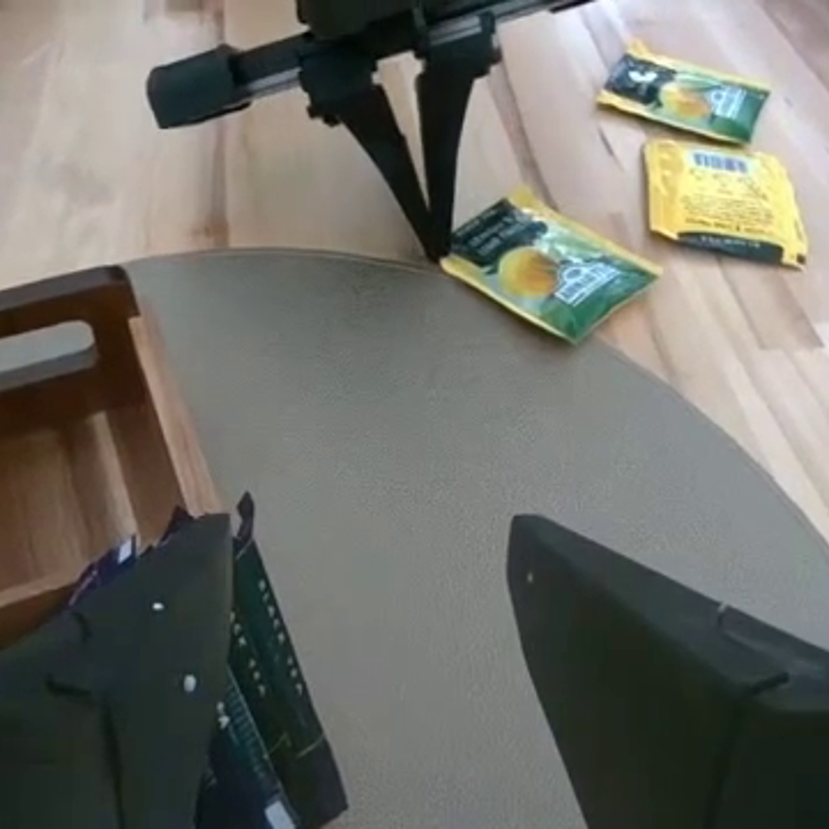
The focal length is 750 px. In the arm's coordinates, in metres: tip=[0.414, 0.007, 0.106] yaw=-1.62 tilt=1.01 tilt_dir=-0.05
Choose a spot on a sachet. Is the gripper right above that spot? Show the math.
Sachet: pixel (546, 265)
Going straight down, the gripper lands at: (345, 745)
Gap right in the picture ≈ 0.085 m
Gap up in the picture ≈ 0.180 m
Picture right, in the arm's axes = (cos(yaw), sin(yaw)) = (cos(-1.62), sin(-1.62)) = (-0.049, -0.999)
Picture up, in the arm's axes = (-sin(yaw), cos(yaw)) = (0.999, -0.049)
Move = gap right × picture right + gap up × picture up = 0.085 × (-0.049, -0.999) + 0.180 × (0.999, -0.049) = (0.176, -0.094) m
Target = tip + move = (0.414, 0.007) + (0.176, -0.094) = (0.590, -0.087) m
Length of the move = √(0.176² + (-0.094)²) = 0.200 m
Lined up (within 0.02 m)? 0.200 ≥ 0.02, so no
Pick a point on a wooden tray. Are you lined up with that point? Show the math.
Wooden tray: pixel (19, 450)
Going straight down, the gripper lands at: (345, 745)
Gap right in the picture ≈ -0.105 m
Gap up in the picture ≈ 0.087 m
Picture right, in the arm's axes = (cos(yaw), sin(yaw)) = (cos(-1.62), sin(-1.62)) = (-0.049, -0.999)
Picture up, in the arm's axes = (-sin(yaw), cos(yaw)) = (0.999, -0.049)
Move = gap right × picture right + gap up × picture up = -0.105 × (-0.049, -0.999) + 0.087 × (0.999, -0.049) = (0.092, 0.101) m
Target = tip + move = (0.414, 0.007) + (0.092, 0.101) = (0.506, 0.108) m
Length of the move = √(0.092² + 0.101²) = 0.137 m
Lined up (within 0.02 m)? 0.137 ≥ 0.02, so no
